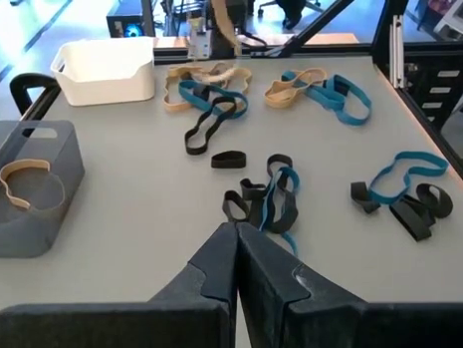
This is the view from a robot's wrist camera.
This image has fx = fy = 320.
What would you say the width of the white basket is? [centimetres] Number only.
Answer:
18.6
